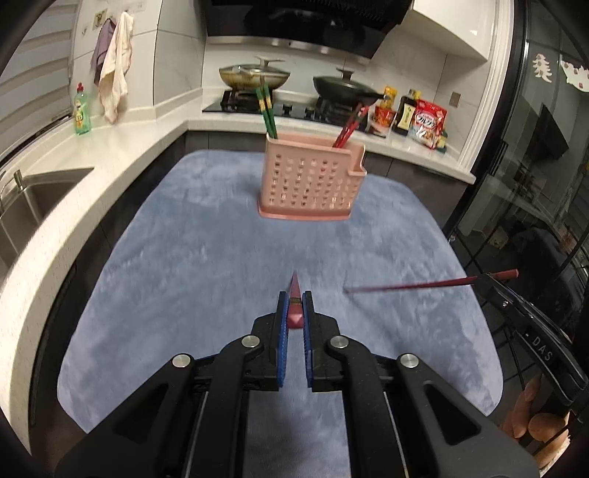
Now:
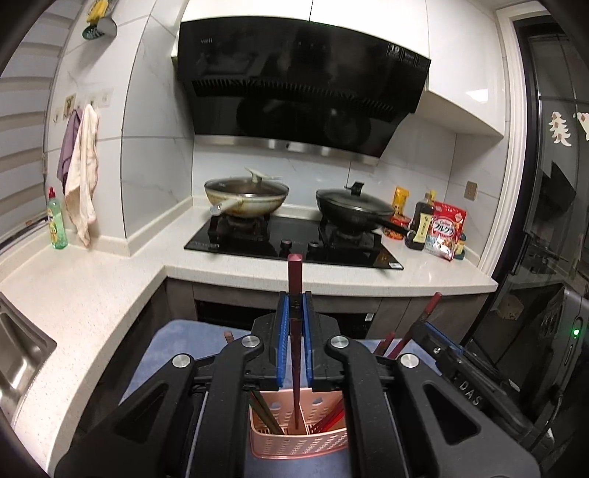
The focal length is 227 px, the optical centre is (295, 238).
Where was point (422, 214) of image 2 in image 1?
[406, 105]
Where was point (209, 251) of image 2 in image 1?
[224, 111]
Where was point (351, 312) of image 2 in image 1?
hidden
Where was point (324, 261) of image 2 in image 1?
[319, 121]
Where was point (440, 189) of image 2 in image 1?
[428, 95]
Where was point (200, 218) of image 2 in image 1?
[211, 100]
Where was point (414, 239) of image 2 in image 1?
[398, 125]
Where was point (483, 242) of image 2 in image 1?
[463, 141]
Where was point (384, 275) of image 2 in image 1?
[368, 136]
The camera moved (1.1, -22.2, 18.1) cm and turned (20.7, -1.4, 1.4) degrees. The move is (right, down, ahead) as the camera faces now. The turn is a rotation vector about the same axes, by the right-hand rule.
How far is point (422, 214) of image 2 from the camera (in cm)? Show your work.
Same point in image 1: (406, 105)
Lens distortion: too large to triangulate
Depth ≈ 88.2 cm
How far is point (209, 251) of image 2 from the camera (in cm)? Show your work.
Same point in image 1: (224, 111)
Lens distortion: too large to triangulate
Depth ≈ 67.5 cm
